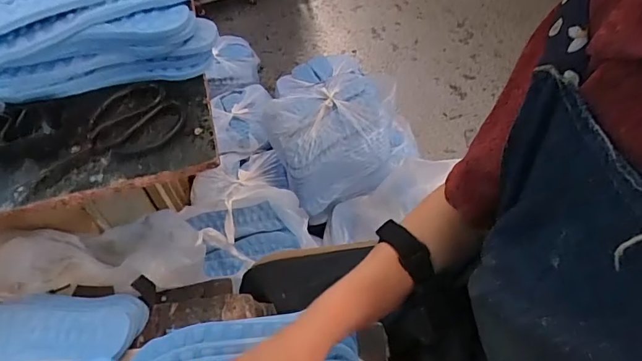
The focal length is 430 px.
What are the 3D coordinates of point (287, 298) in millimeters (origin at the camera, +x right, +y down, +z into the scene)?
(-45, 160, 579)

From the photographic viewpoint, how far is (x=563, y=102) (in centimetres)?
25.2

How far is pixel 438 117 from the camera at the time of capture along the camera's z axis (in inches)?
62.99

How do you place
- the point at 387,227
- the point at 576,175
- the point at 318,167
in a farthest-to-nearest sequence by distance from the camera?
the point at 318,167 → the point at 387,227 → the point at 576,175

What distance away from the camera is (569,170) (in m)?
0.256

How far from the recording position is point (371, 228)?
107.1cm

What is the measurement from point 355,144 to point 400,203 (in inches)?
7.33

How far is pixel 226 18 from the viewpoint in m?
2.061

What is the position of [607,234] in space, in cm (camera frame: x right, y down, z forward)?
(15.6, 3.0, 23.4)

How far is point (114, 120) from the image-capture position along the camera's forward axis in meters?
0.473

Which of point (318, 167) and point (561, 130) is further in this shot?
point (318, 167)

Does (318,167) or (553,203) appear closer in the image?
(553,203)

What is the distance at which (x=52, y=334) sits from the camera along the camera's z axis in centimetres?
48.5

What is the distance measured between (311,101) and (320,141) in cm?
13.3

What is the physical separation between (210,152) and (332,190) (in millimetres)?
636

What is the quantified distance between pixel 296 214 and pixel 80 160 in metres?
0.461

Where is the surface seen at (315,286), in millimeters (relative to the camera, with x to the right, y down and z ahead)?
(-8, 142, 577)

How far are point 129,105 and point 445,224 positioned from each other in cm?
37.1

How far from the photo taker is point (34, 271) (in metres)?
0.562

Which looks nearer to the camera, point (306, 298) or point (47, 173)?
point (47, 173)

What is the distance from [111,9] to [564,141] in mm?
469

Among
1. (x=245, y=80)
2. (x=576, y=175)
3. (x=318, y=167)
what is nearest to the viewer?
(x=576, y=175)

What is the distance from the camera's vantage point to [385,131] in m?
1.029
